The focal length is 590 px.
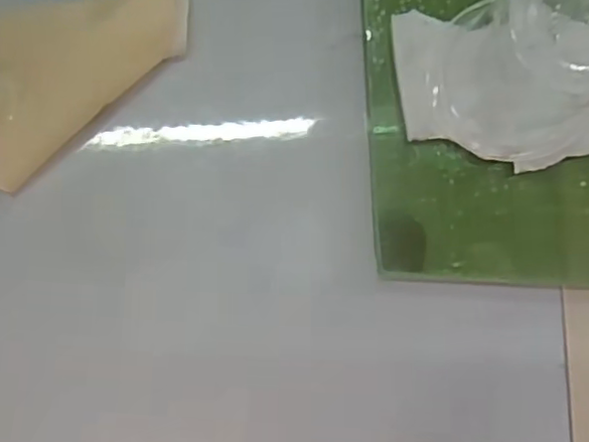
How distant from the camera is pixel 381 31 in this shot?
0.152 m

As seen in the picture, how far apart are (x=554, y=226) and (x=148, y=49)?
10.7cm

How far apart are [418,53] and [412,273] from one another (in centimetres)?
5.3

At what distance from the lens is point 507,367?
0.500 ft

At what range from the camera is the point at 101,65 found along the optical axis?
0.474 feet

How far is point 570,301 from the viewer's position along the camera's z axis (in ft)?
0.503

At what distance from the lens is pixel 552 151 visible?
5.84 inches

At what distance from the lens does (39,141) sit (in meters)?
0.144

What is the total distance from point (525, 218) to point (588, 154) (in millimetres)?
20

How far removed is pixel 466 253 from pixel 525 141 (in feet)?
0.094

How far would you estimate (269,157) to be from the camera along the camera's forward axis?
15.4cm

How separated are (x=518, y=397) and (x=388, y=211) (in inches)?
2.14

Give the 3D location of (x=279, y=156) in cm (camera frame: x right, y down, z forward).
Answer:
(-0.4, -1.7, 15.4)

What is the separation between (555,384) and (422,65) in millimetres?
83

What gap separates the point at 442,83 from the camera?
0.149 metres

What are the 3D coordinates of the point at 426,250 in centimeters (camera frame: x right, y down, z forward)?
(3.1, 0.7, 15.0)

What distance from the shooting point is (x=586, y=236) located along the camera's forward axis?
0.496ft

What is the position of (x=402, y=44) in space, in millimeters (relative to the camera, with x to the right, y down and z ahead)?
(25, -43, 151)
